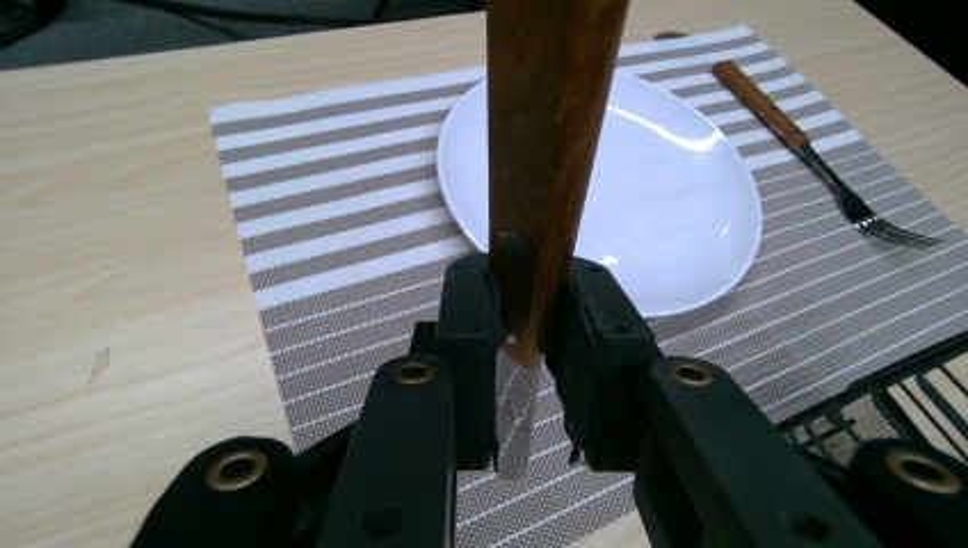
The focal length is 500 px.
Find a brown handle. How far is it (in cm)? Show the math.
Location: (731, 74)
Edge pixels: (719, 64), (803, 148)
Apparent size = sqrt((803 - 719)**2 + (148 - 64)**2) = 119 px
True size ~ 9.4 cm
Depth = focal length * true size / apparent size = 500 * 9.4 / 119 = 39.5 cm
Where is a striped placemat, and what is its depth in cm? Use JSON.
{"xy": [845, 300], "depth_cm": 29.8}
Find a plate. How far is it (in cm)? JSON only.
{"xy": [670, 229], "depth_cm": 30.0}
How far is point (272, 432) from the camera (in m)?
0.216
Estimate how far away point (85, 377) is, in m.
0.217
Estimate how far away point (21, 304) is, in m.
0.230
